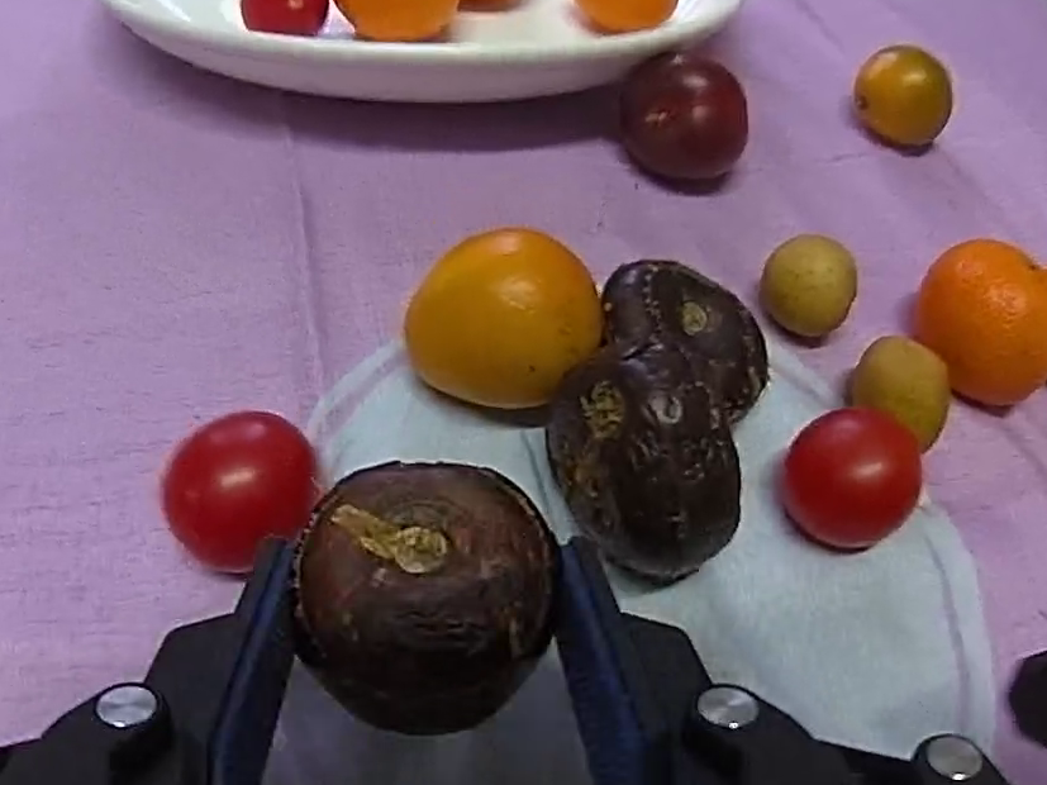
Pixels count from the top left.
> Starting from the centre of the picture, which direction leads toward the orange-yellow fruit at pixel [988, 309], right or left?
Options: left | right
right
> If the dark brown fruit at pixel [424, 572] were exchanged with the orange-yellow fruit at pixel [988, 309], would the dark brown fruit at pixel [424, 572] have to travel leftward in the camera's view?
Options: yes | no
no
